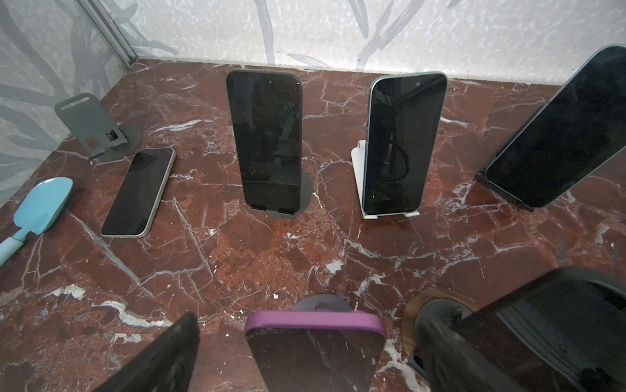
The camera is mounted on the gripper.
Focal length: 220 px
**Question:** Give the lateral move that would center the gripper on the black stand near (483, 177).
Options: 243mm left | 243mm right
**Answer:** 243mm right

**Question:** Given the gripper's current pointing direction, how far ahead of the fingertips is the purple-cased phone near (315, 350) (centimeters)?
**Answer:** 0.8cm

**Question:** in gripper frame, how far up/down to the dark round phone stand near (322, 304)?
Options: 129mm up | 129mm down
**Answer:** 129mm down

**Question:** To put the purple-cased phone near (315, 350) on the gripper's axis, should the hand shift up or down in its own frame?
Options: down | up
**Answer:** down

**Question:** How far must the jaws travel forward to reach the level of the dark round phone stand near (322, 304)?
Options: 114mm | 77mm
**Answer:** 114mm

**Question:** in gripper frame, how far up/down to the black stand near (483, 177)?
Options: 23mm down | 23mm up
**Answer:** 23mm down

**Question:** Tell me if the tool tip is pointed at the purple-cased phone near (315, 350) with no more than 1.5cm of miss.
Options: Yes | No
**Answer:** No

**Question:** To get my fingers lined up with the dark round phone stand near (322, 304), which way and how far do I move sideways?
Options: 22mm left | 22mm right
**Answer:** 22mm right

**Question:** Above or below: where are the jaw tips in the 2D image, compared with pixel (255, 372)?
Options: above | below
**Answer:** above

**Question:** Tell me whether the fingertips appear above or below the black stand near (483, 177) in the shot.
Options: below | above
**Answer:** below

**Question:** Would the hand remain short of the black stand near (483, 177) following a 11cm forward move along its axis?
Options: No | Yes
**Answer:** Yes

